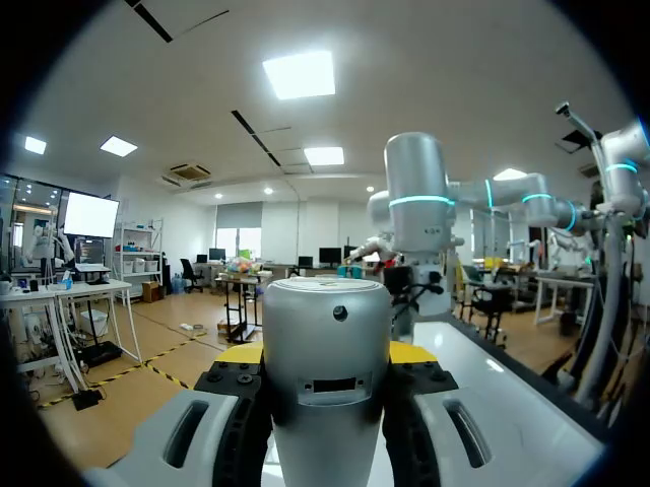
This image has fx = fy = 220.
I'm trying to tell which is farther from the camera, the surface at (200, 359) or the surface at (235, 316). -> surface at (235, 316)
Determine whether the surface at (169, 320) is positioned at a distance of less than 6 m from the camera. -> yes
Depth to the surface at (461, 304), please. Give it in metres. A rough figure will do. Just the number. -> 2.3
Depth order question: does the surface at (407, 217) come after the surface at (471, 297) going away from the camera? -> no
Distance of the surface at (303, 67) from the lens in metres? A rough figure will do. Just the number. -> 1.3
